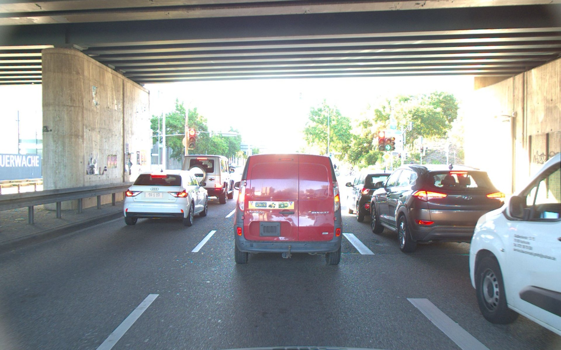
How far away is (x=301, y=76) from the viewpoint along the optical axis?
20.3 m

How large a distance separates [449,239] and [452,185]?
0.94 m

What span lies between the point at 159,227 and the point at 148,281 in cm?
565

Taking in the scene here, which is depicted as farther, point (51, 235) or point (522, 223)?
point (51, 235)

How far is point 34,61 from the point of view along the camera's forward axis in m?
17.3

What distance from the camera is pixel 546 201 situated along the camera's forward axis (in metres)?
4.19

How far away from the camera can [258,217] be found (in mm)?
7261

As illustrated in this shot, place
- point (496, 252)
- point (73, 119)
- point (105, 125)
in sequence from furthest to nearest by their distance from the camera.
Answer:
point (105, 125) > point (73, 119) > point (496, 252)

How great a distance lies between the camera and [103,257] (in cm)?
808

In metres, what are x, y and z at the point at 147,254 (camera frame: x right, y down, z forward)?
(-2.47, 1.42, 8.47)

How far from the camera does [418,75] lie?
20.4m

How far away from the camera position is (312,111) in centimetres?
7506

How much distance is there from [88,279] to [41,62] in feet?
45.0

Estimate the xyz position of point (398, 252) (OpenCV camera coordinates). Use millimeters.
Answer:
(2178, 1463, 9054)

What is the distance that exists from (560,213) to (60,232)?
960 cm

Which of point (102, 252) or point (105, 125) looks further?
point (105, 125)

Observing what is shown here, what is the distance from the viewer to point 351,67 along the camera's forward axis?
1888 centimetres

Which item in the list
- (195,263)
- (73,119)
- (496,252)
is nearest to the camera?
(496,252)

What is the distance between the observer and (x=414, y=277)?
693 cm

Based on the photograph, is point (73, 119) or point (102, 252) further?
point (73, 119)

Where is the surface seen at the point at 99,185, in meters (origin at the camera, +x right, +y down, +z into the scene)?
(-5.75, 0.40, 14.59)

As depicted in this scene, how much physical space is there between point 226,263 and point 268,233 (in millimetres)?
1041

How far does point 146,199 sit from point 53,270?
494 centimetres
